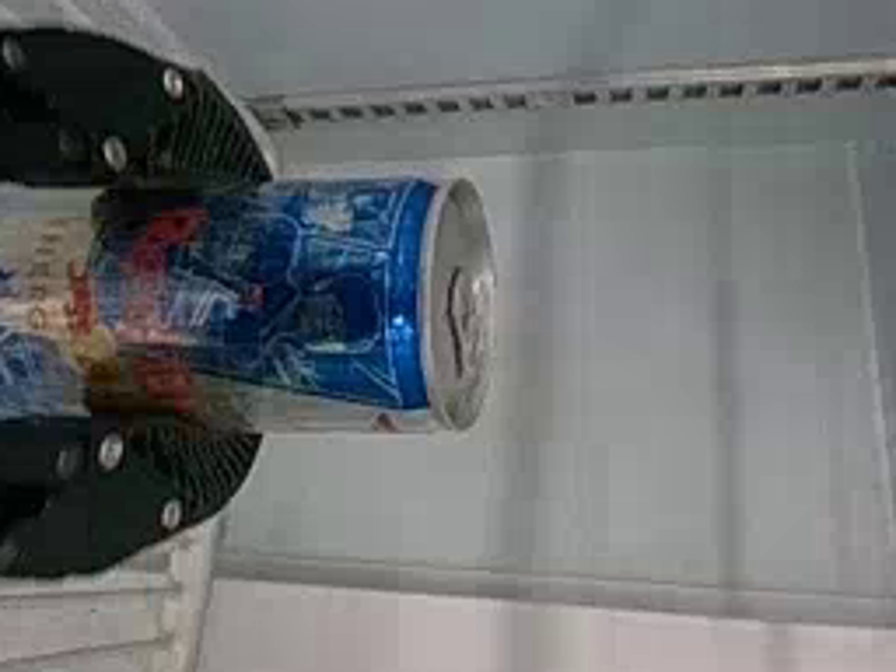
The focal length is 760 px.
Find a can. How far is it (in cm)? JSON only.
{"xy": [155, 309], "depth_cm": 14.5}
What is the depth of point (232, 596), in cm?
28.5
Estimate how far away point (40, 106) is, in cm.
12.6
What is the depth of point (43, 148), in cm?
12.6
